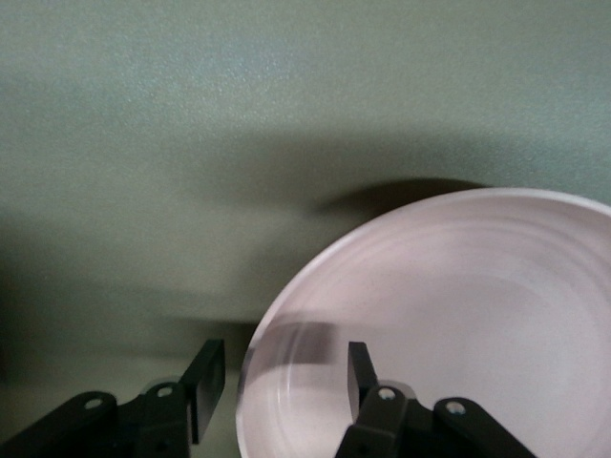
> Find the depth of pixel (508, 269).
15.8 centimeters.
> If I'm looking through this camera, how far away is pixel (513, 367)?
17.1 centimeters.
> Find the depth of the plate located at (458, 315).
16.4 centimeters.
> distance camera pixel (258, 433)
16.1 centimeters.
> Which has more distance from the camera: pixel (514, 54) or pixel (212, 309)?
Pixel (212, 309).
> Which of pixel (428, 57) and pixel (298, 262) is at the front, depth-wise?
Pixel (428, 57).
